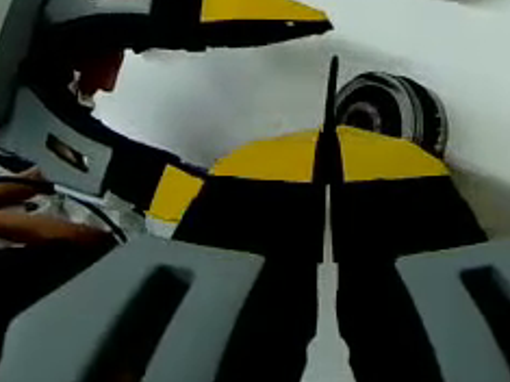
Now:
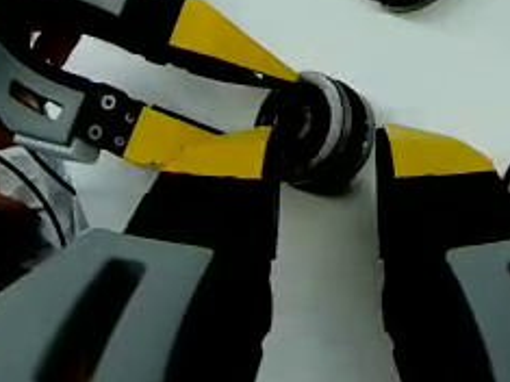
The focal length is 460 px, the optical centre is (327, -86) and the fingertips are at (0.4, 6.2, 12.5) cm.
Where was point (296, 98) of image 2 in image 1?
[362, 104]
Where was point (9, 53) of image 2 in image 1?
[45, 106]
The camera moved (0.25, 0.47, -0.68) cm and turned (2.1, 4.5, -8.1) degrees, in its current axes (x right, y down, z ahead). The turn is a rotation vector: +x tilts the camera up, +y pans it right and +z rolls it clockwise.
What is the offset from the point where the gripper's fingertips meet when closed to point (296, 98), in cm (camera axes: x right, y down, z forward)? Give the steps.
In image 1: (362, 104)
Lens distortion: large, but it mostly cancels out here
With the camera's turn undone = (362, 104) rotated by (-2.1, -4.5, 8.1) degrees = (297, 124)
Parallax in y = 124 - 98 = 26 px
Pixels from centre = 124 - (-86) = 210 px
Depth = (focal length * move down - pixels from centre * move ahead) / parallax = (460 * 0.47 - 210 * (-0.68)) / 26 = (216.2 - (-142.8)) / 26 = 359 / 26 = 13.8 cm
Right of the camera ~ -1.0 cm
Down from the camera ~ 5.9 cm
Offset = (right, down, depth) - fingertips = (-1.0, 5.9, 13.8) - (0.4, 6.2, 12.5) = (-1.4, -0.3, 1.3) cm
Between the fingers? maybe
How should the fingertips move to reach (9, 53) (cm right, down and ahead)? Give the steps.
In image 1: (45, 106)
Lens distortion: too large to triangulate
Depth by eye ~ 13.6 cm
Right of the camera ~ -11.8 cm
Down from the camera ~ 5.2 cm
Offset = (right, down, depth) - fingertips = (-11.8, 5.2, 13.6) - (0.4, 6.2, 12.5) = (-12.2, -1.0, 1.1) cm
Between the fingers? no
